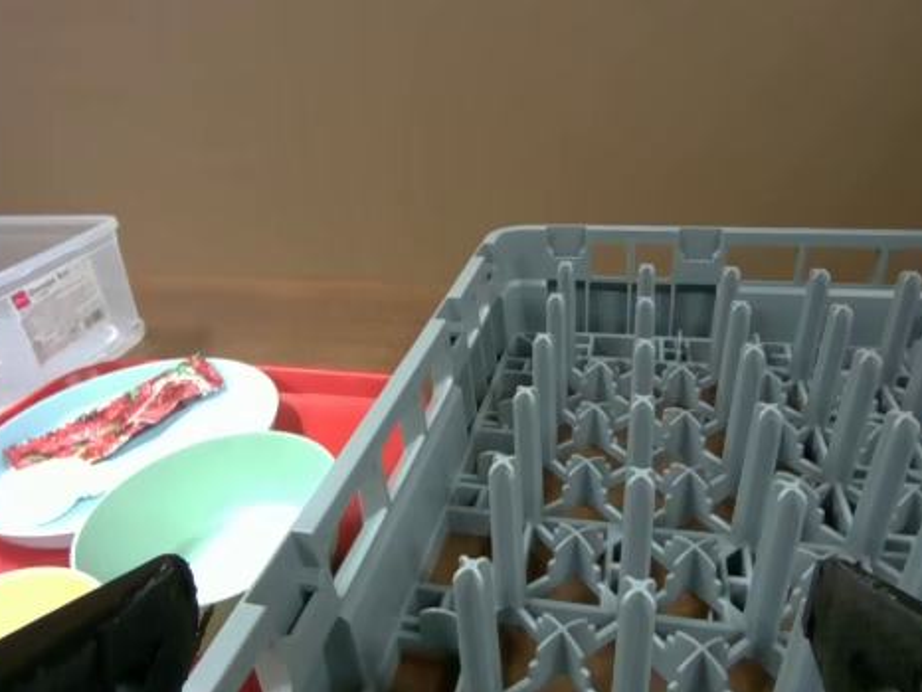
Prompt: Quick one: lateral offset from the jaws to the red wrapper located at 101,432?
Response: The TCP must translate sideways to align with the red wrapper located at 101,432, by 26.3 centimetres to the left.

Prompt: How far ahead, along the approach direction, is the red wrapper located at 101,432 from the gripper fingers?
Response: Moving straight along its axis, the tool tip reaches the level of the red wrapper located at 101,432 after 28.3 centimetres.

